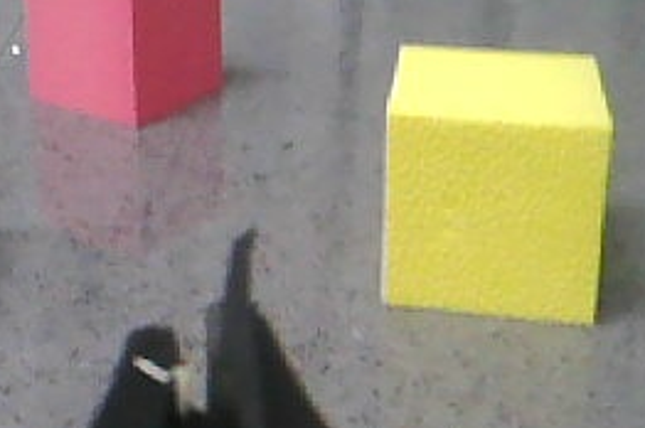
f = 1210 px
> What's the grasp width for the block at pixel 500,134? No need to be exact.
57 millimetres
